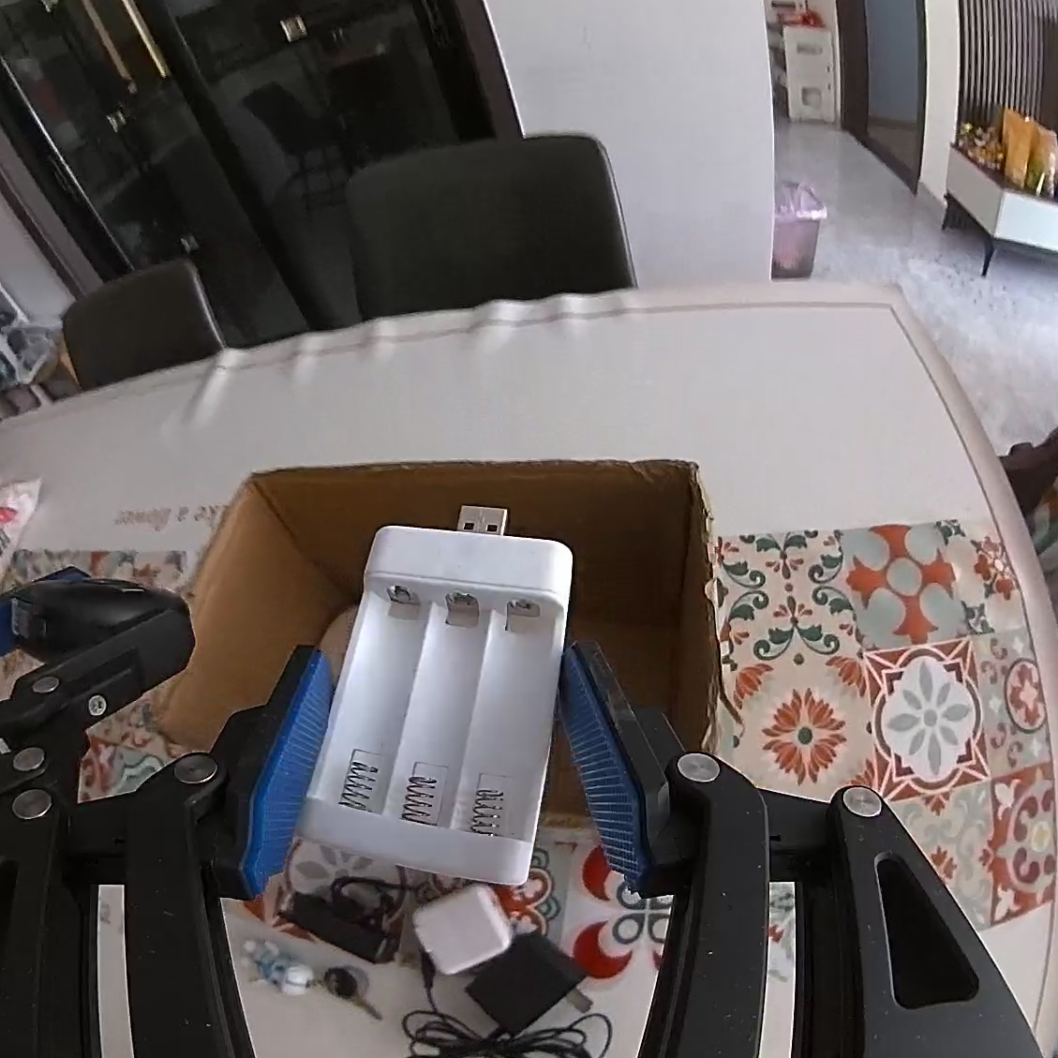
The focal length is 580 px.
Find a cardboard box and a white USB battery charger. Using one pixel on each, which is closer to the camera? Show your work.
Cardboard box: at (282, 566), depth ≈ 33.6 cm
White USB battery charger: at (433, 760), depth ≈ 10.8 cm
Depths: 10.8 < 33.6
Answer: white USB battery charger
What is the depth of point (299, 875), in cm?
31.1
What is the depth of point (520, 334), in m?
0.55
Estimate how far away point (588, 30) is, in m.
0.88
